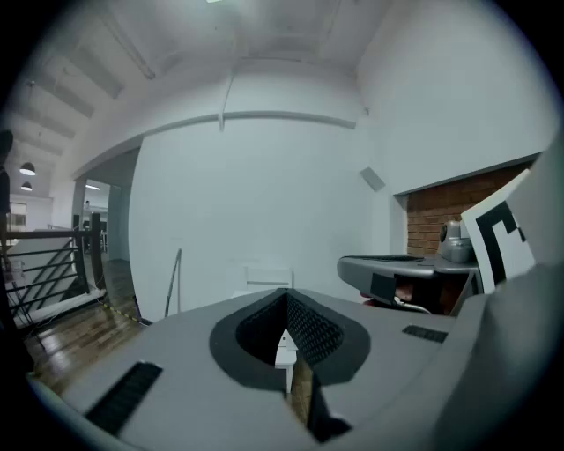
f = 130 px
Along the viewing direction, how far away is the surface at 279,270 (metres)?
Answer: about 0.932 meters
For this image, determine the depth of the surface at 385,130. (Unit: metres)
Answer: about 0.816 meters
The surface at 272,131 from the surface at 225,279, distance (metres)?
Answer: about 1.234 meters
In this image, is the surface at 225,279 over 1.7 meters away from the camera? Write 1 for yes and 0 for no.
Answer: 0
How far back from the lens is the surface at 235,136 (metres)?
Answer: about 0.934 meters
